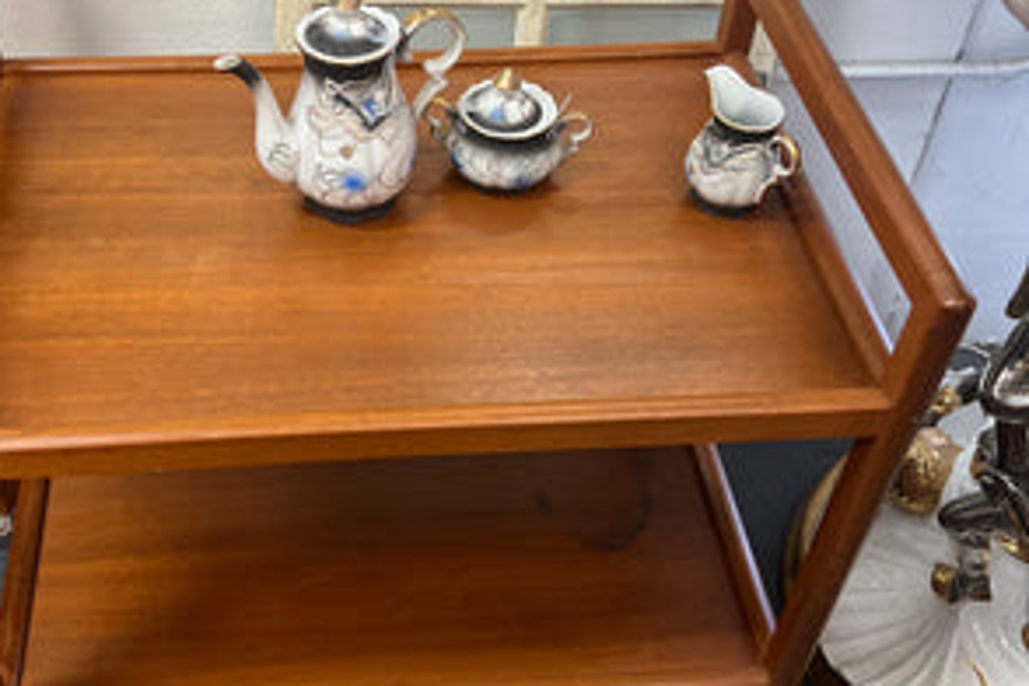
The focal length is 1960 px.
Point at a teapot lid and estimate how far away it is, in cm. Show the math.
Location: (348, 29)
Opposite edges: (299, 29), (397, 29)
Size in pixels = 397 - 299 = 98 px
Physical size ≈ 7.1 cm
Distance = focal length × physical size / size in pixels = 1960 × 7.1 / 98 = 142.0 cm
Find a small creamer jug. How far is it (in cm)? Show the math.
Location: (740, 145)
Opposite edges: (733, 211), (743, 78)
Size in pixels = √((743 - 733)² + (211 - 78)²) = 133 px
Physical size ≈ 10.0 cm
Distance = focal length × physical size / size in pixels = 1960 × 10.0 / 133 = 147.4 cm
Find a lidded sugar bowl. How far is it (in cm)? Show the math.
Location: (509, 131)
Opposite edges: (432, 127), (589, 134)
Size in pixels = √((589 - 432)² + (134 - 127)²) = 157 px
Physical size ≈ 11.9 cm
Distance = focal length × physical size / size in pixels = 1960 × 11.9 / 157 = 148.6 cm
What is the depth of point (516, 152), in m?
1.467
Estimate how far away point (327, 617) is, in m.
1.570
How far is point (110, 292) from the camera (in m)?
1.405
